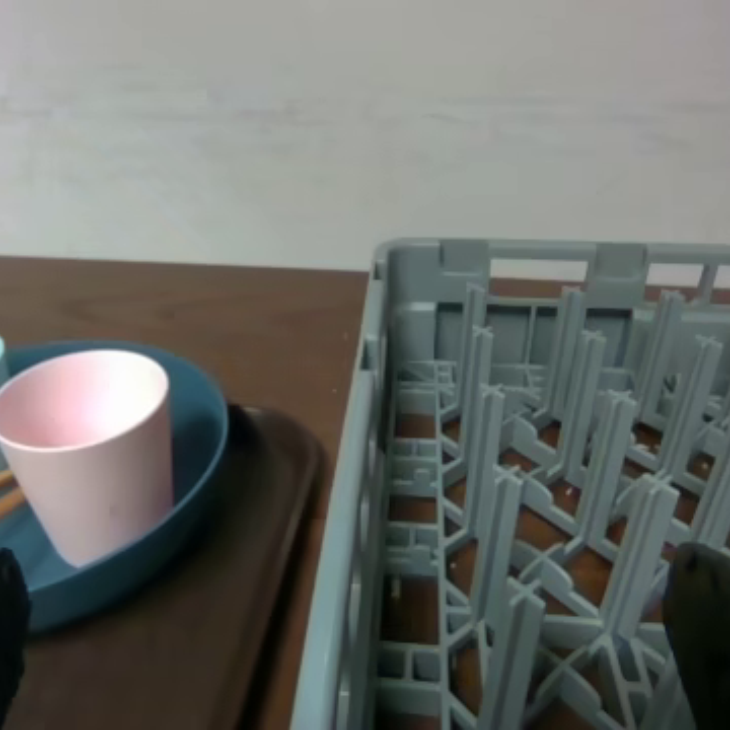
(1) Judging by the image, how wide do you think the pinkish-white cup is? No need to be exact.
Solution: 7 centimetres.
